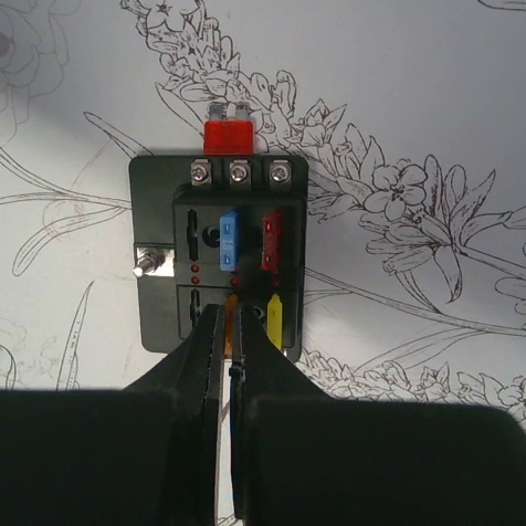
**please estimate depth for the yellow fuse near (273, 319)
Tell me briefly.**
Close to 16.0 cm.

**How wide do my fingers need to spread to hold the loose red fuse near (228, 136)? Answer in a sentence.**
I'd say 1.9 cm.

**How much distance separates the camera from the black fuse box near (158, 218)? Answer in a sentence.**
Its depth is about 17.7 cm.

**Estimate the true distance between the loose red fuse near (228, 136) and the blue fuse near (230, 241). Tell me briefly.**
About 4.4 cm, straight-line.

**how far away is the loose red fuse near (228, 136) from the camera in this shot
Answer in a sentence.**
It's roughly 16.5 cm from the lens.

